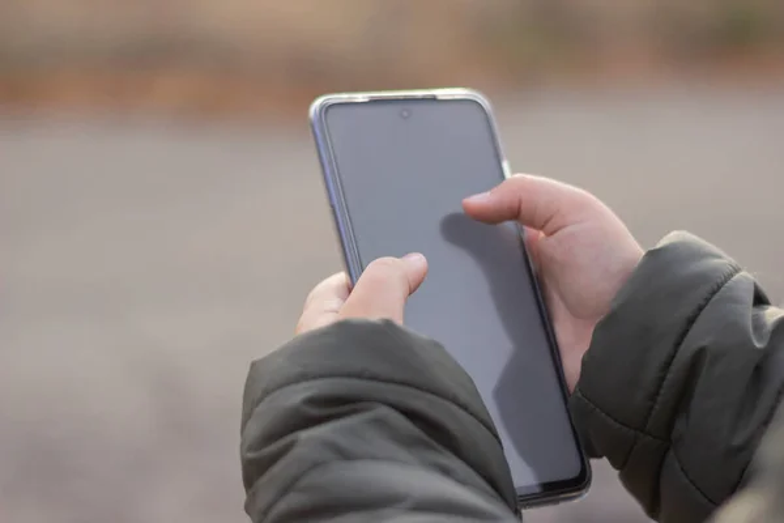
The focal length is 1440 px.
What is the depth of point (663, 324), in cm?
46.4
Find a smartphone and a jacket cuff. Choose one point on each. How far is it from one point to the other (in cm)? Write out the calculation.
Smartphone: pixel (468, 262), depth ≈ 53.8 cm
Jacket cuff: pixel (643, 343), depth ≈ 46.7 cm
Gap in the image plane ≈ 5.9 cm
Depth gap = 53.8 - 46.7 = 7.1 cm
Distance = sqrt(gap in the image plane^2 + depth gap^2) = sqrt(5.9^2 + 7.1^2) = 9.2 cm
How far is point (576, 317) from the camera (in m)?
0.543
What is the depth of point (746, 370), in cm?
45.0
